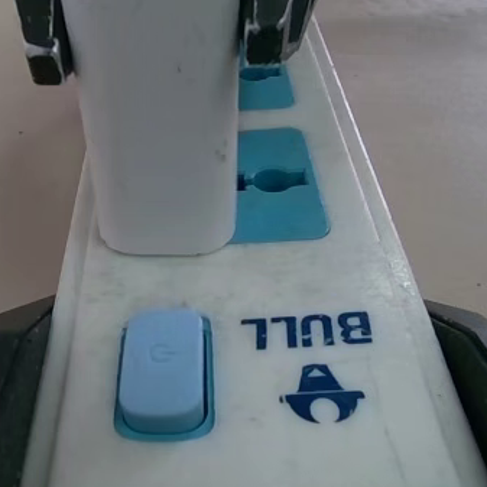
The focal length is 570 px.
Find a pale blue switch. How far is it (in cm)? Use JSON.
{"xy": [161, 389], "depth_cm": 7.4}
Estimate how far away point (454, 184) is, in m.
0.15
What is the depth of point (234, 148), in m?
0.09
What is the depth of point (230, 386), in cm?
7.7
